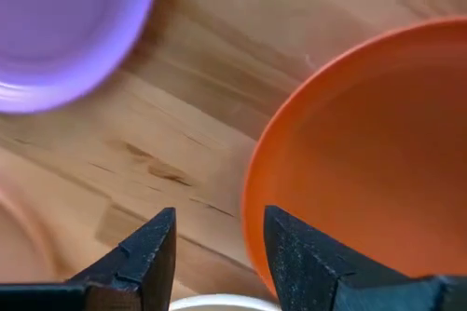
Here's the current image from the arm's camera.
> How far ahead of the fingertips, along the gripper's axis, is the orange plate @ x=367, y=164?
about 8.4cm
> How far are you from the purple plate @ x=15, y=55? Measure from the fingertips.
about 18.4cm
> How far to the side of the end effector does the orange plate @ x=367, y=164 lie?
10.0cm right
